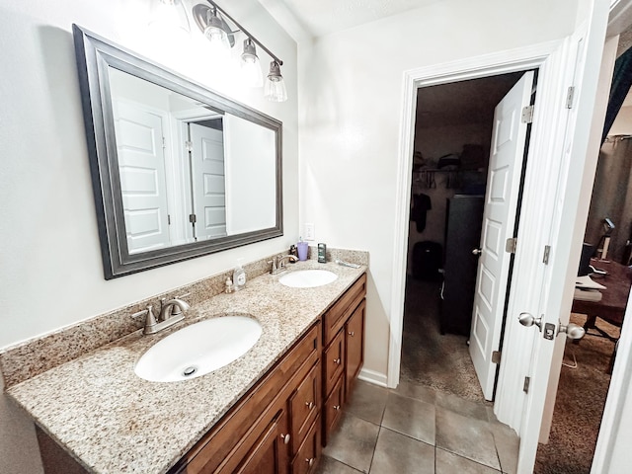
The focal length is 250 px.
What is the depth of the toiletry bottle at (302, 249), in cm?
190.2
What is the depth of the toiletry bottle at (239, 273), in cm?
135.0
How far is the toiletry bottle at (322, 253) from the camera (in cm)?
186.3
